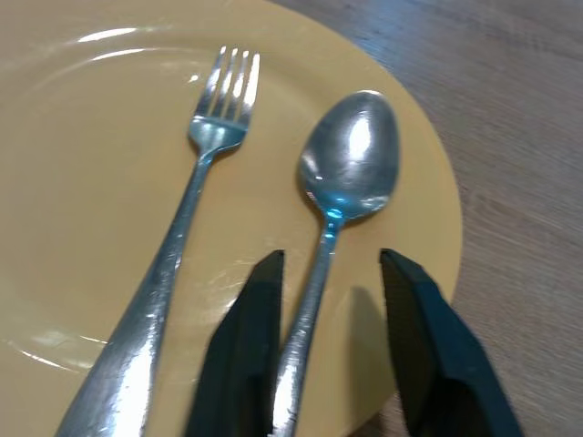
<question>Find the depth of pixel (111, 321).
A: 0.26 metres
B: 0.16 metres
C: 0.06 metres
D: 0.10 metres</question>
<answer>D: 0.10 metres</answer>
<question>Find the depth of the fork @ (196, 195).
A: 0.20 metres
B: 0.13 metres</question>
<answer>B: 0.13 metres</answer>
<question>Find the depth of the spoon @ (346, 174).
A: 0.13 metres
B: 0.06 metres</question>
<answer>A: 0.13 metres</answer>
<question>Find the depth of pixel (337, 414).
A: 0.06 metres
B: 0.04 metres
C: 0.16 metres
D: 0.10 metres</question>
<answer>D: 0.10 metres</answer>
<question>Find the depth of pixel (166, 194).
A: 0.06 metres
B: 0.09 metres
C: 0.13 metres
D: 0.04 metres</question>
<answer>C: 0.13 metres</answer>
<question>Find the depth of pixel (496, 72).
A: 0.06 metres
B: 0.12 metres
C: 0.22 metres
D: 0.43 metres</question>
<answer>C: 0.22 metres</answer>
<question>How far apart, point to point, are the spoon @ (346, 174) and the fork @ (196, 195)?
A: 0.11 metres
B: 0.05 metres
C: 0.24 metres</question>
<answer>B: 0.05 metres</answer>
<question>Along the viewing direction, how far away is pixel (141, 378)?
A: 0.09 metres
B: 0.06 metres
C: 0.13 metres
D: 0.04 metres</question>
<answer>A: 0.09 metres</answer>
